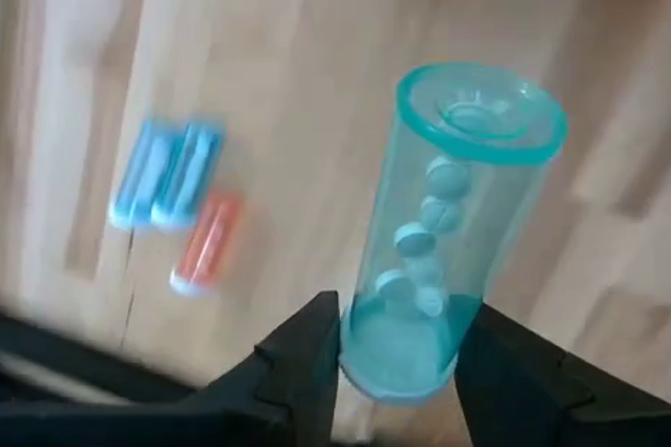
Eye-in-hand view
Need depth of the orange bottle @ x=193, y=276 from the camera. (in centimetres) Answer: 31.6
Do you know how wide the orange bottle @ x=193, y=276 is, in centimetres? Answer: 2.4
